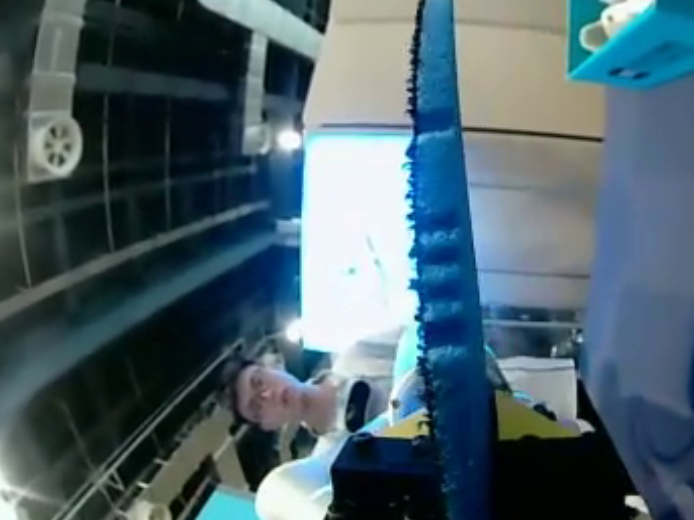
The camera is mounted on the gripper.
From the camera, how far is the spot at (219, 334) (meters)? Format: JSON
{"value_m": 7.06}

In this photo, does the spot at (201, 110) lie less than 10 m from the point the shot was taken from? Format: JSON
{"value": true}

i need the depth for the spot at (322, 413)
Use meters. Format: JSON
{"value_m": 1.09}

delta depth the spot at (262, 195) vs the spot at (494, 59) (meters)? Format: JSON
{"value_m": 5.41}

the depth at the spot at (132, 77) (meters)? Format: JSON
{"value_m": 4.78}

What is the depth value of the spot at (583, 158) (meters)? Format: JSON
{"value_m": 1.72}

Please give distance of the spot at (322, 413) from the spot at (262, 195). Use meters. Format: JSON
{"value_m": 6.48}

